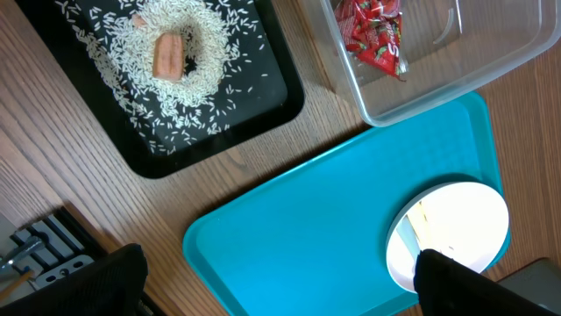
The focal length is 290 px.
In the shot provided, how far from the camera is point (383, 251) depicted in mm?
413

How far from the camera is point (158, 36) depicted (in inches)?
10.63

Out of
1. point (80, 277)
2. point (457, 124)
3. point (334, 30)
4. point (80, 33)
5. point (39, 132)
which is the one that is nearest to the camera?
point (80, 277)

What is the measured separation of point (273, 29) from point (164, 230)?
0.264 meters

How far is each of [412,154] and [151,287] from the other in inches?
15.10

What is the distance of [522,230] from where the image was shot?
1.464ft

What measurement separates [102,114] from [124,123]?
25 millimetres

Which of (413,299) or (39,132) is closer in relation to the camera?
(39,132)

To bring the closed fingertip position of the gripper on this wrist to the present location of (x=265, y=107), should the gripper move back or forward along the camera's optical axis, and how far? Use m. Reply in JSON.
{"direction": "forward", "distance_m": 0.218}

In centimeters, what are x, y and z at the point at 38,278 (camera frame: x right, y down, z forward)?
(-27.4, 13.4, 31.7)

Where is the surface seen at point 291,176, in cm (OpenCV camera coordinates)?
(1.2, 2.2, 34.8)

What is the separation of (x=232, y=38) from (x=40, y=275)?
33.5 cm

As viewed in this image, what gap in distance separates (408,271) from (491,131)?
22.9cm

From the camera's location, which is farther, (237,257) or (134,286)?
(237,257)

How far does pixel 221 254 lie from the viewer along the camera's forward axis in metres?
0.371

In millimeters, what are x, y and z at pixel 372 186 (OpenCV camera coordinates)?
(119, 36, 372)

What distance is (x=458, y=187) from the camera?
0.380 metres

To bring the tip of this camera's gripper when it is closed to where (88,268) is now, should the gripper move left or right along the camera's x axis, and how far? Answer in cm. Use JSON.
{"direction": "left", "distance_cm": 4.9}

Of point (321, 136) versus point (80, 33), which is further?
point (321, 136)

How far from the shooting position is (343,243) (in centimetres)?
39.6

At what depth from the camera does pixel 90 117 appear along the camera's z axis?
0.957 feet

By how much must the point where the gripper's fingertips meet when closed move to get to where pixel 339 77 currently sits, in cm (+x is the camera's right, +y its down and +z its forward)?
(6.1, -11.8, 20.1)

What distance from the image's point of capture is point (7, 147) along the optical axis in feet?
0.947

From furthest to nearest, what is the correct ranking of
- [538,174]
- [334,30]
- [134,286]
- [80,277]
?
1. [538,174]
2. [334,30]
3. [134,286]
4. [80,277]

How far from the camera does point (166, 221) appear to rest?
346 millimetres

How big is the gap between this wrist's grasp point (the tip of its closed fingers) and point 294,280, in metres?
0.340

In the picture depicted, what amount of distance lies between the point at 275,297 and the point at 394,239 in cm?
18.9
